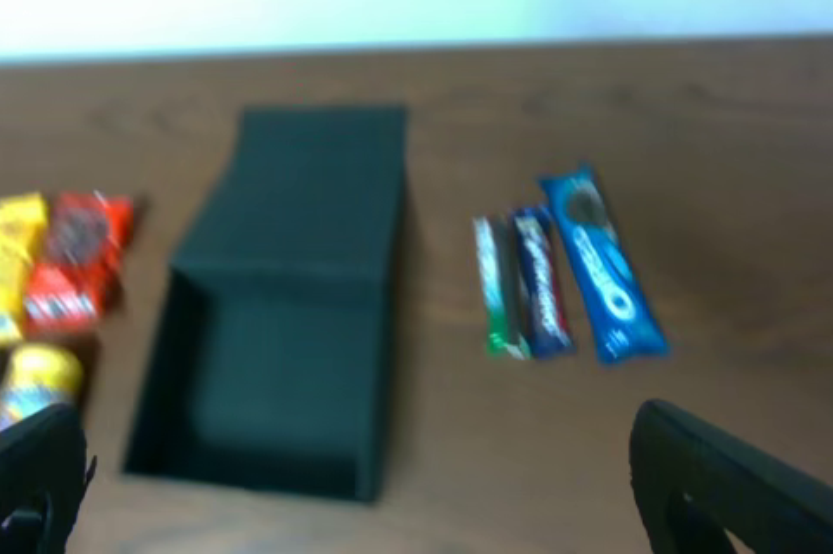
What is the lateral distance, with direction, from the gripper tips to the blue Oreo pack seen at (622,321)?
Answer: About 22.5 cm to the right.
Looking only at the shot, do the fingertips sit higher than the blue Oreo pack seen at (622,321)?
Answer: No.
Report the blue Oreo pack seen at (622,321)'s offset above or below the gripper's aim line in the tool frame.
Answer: It's 18.5 cm down in the gripper's frame.
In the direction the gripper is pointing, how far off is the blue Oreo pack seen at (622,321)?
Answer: About 32.6 cm.
